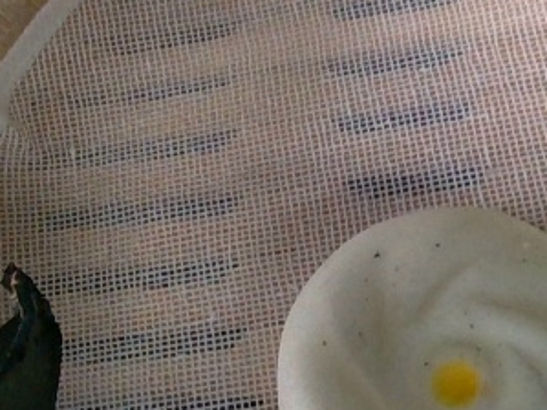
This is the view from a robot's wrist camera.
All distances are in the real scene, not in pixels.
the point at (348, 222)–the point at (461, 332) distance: 2.0 in
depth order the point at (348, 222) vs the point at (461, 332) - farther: the point at (348, 222)
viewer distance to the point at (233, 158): 6.2 in
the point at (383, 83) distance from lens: 6.1 in
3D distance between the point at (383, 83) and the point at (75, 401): 3.6 in
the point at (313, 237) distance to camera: 5.9 in
